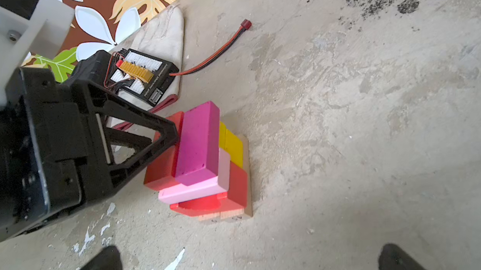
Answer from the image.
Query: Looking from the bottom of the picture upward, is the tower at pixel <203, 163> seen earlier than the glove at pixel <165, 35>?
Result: yes
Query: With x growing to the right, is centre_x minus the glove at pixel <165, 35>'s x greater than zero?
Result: yes
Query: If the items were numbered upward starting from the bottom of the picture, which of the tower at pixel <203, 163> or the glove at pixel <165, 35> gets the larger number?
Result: the glove
